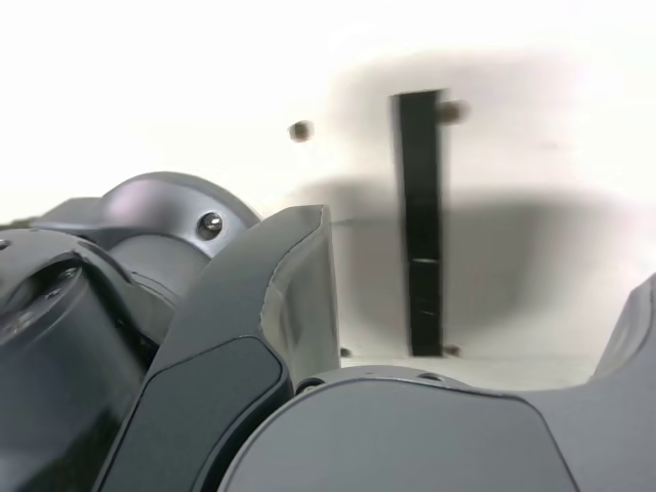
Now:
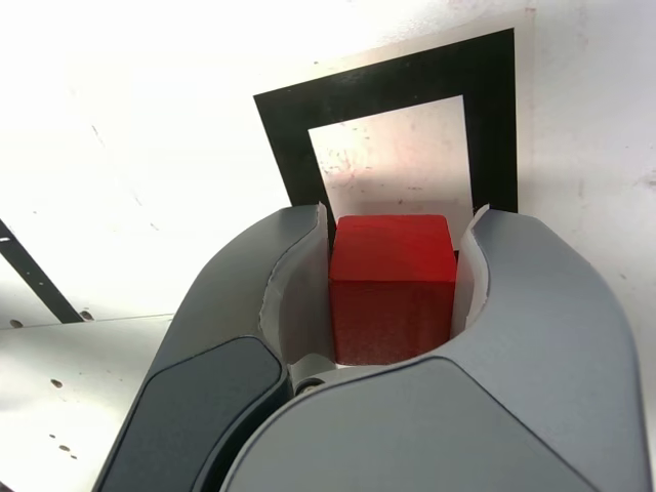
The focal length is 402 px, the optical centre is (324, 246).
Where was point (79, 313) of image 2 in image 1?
[446, 348]
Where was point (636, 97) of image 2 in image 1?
out of view
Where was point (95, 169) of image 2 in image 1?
[634, 200]
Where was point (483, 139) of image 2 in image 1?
out of view
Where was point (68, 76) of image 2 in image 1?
out of view
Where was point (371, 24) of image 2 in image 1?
out of view
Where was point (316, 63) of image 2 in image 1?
out of view
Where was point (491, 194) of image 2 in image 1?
out of view
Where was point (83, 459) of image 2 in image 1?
out of view
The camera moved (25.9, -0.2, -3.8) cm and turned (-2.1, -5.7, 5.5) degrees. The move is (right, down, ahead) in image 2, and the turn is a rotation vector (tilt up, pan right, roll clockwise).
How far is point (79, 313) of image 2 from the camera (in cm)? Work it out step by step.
Match in image 1: (446, 348)
Lens distortion: small
Without the rotation = (446, 348) rotated by (2.1, 5.7, -5.5) degrees = (499, 322)
Parallax in x = 499 - 79 = 420 px
Pixels from centre = 499 - 324 = 175 px
Depth = (focal length × move right - pixels from centre × move ahead) / parallax = (402 × 25.9 - 175 × (-3.8)) / 420 = (10411.8 - (-665)) / 420 = 11076.8 / 420 = 26.4 cm
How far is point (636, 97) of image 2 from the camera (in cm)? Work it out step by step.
Match in image 1: out of view, so can't triangulate
Depth ≈ 14.0 cm
